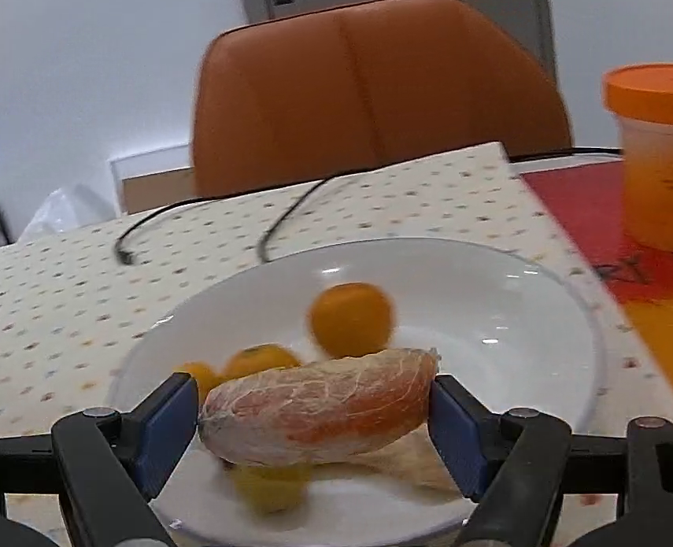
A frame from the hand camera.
What's the camera's distance to the plate at [496, 292]? -> That's 0.281m.
Figure out the depth difference between the point at [401, 519] and the closer peeled pomelo segment at [317, 405] -> It's 0.073m farther away.
Please give distance of the peeled pomelo segment at [317, 405] from the point at [386, 143]. -> I get 0.636m.
Depth of the point at [268, 498] from the viewer? -> Approximately 0.205m.
How much deeper does the point at [407, 391] sit in the image than the point at [489, 503]? -> It's 0.057m deeper.
Is the point at [7, 15] set back farther from the camera than the point at [386, 143]? (yes/no) -> yes
please estimate depth for the point at [68, 172] -> About 1.768m from the camera.
